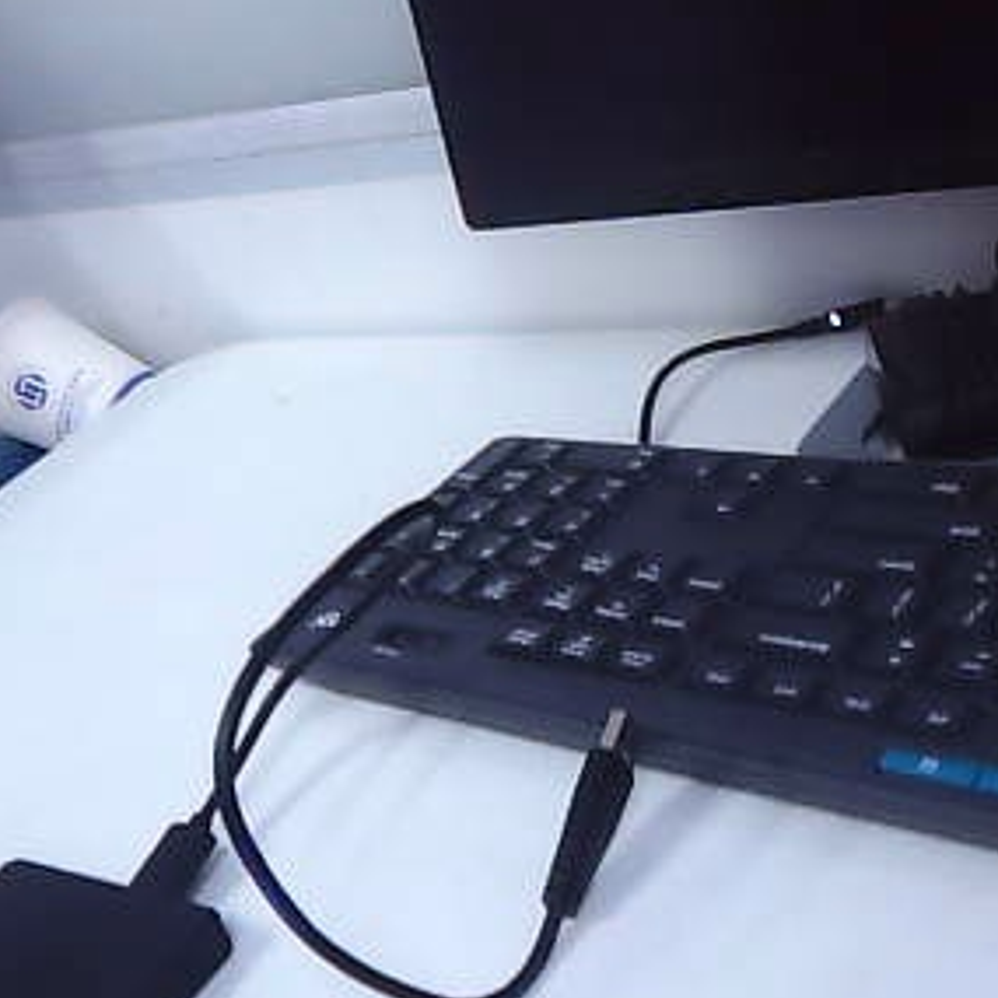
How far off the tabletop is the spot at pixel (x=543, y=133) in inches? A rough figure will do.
4 in.
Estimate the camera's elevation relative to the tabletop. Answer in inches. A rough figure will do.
10 in.
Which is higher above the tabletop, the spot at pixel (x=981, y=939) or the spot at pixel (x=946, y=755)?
The spot at pixel (x=946, y=755).
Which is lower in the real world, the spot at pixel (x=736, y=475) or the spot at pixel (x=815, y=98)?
The spot at pixel (x=736, y=475).
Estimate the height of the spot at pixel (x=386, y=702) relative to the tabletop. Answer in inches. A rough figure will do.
0 in.
